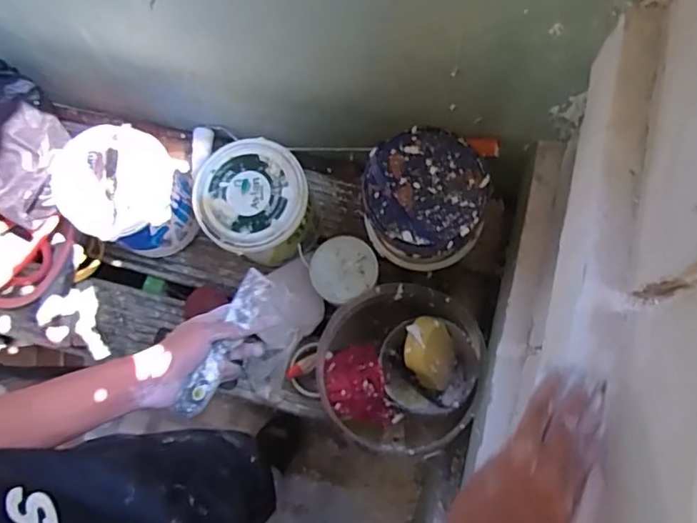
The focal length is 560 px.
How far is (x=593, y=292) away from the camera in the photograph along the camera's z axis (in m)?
0.479

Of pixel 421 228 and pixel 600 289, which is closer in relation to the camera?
pixel 600 289

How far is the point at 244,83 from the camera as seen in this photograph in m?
0.883

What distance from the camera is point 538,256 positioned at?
77.0 cm

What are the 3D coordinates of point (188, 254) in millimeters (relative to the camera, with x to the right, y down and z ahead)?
(-309, -13, 1088)

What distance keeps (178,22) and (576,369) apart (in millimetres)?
682

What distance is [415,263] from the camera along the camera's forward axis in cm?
85.7

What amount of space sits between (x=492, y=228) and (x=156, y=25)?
25.61 inches

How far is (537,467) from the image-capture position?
38.3cm

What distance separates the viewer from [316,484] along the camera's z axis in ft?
4.864

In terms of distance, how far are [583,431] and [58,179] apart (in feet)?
2.848

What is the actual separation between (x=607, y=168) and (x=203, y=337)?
16.86 inches

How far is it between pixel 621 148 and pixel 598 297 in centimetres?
13.9

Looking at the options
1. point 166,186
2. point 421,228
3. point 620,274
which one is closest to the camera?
point 620,274

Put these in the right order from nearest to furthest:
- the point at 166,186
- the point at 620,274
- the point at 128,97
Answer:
the point at 620,274, the point at 166,186, the point at 128,97

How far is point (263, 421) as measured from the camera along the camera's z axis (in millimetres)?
1494

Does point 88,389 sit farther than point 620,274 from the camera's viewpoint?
Yes

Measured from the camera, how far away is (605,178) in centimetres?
51.0

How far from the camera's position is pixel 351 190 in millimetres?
1075

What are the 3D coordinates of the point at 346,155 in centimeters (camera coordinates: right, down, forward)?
(-0.4, -19.9, 105.0)

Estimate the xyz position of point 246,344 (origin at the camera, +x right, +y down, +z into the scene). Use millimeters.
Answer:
(-117, 96, 646)

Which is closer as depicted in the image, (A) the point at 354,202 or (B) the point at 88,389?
(B) the point at 88,389

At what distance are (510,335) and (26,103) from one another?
2.856 ft
